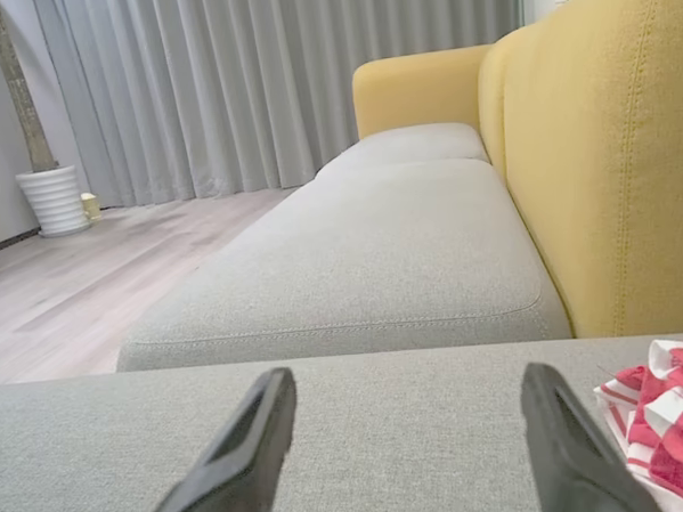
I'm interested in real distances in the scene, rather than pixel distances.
Question: Please estimate how far point (159, 285) lies from point (165, 123). Round it. Answer in a sentence.
Answer: It's about 216 cm.

Question: What's the z-distance of point (219, 289) from the camera? Round it. Tell me briefly.
Answer: Depth: 76 cm.

Question: Quick one: depth of point (165, 123)? Round it. Tell me briefly.
Answer: 404 cm.

Question: Where along the depth axis is point (120, 308), counting from the camera? Round it. Tell me briefly.
Answer: Estimated at 196 cm.

Question: Less than 200 cm from the camera: is that where point (195, 298) is?
Answer: Yes.

